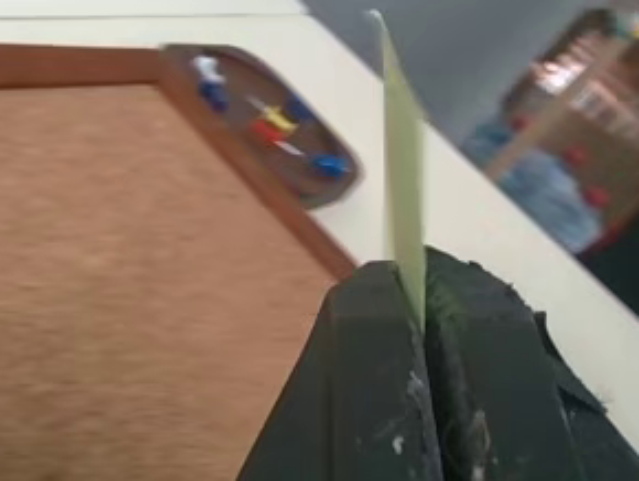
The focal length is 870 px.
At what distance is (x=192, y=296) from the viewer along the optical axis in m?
0.236

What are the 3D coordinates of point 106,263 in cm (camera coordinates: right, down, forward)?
(-5.4, 0.6, 22.2)

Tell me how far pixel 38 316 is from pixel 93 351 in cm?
1.4

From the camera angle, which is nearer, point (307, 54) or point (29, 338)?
point (29, 338)

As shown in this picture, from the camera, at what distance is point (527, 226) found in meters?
0.646

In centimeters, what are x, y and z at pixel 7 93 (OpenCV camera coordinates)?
(-8.9, -4.2, 24.7)

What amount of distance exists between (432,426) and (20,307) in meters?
0.144

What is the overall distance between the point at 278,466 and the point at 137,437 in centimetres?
12.7

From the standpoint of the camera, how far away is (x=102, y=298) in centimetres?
21.0

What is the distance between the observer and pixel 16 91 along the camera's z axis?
0.826 feet

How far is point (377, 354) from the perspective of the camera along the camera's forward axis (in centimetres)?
7.2

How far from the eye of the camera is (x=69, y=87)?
27.5 cm

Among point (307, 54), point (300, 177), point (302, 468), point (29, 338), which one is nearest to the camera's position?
point (302, 468)

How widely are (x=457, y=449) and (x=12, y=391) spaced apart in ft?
0.426

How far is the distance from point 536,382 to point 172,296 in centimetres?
17.2

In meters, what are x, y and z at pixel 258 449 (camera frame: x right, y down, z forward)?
(-0.005, 0.017, 0.069)

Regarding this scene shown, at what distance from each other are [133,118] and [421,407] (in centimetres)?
23.8

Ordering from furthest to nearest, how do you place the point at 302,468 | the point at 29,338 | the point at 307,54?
the point at 307,54 → the point at 29,338 → the point at 302,468

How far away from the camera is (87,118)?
0.268 metres

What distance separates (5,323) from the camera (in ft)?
0.606

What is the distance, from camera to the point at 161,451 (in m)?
0.188

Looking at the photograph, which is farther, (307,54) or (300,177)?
(307,54)
